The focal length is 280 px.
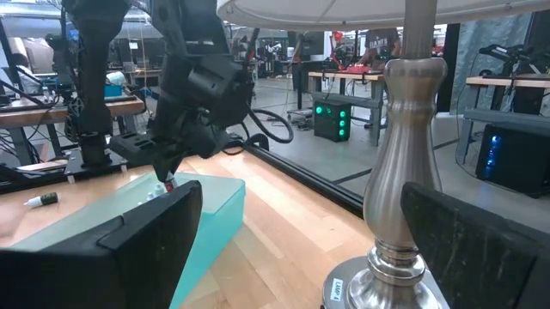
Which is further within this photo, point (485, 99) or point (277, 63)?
point (277, 63)

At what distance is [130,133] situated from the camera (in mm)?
379

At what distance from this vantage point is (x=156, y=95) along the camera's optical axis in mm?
382

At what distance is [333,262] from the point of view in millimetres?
359

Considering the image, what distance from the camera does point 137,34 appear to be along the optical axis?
4110 mm

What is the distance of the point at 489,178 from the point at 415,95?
3076 millimetres

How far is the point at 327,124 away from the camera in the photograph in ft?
12.764

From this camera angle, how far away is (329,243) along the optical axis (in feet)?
1.297

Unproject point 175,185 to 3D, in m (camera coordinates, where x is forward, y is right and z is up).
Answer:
(0.465, -0.166, -0.051)

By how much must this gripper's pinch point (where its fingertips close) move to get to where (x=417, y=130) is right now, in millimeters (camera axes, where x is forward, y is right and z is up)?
(86, 90, 36)

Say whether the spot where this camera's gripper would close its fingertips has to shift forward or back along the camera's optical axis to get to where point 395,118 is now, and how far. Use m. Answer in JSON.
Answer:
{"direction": "forward", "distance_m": 0.092}

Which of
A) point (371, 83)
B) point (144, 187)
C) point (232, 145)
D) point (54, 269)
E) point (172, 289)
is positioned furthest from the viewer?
point (371, 83)

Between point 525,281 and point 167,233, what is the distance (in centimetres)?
8.7

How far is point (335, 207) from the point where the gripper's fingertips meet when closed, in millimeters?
397

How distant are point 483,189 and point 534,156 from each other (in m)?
0.444

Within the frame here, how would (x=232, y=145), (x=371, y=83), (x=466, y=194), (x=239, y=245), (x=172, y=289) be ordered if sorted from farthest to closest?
(x=371, y=83) → (x=466, y=194) → (x=232, y=145) → (x=239, y=245) → (x=172, y=289)

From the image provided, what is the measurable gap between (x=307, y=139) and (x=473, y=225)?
154.62 inches

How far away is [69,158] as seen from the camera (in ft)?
2.332

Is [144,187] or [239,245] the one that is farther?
[144,187]

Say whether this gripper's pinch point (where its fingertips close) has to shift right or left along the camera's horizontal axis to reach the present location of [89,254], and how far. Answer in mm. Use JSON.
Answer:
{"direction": "left", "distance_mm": 48}

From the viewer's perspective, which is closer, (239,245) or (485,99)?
(239,245)

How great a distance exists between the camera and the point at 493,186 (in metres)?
2.522

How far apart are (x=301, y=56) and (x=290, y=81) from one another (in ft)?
1.783

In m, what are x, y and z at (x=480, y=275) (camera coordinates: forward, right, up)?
(0.069, 0.051, -0.030)

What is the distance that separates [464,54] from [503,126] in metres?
1.719

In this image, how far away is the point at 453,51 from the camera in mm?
3606

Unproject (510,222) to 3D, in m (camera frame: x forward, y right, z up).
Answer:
(0.070, 0.060, -0.017)
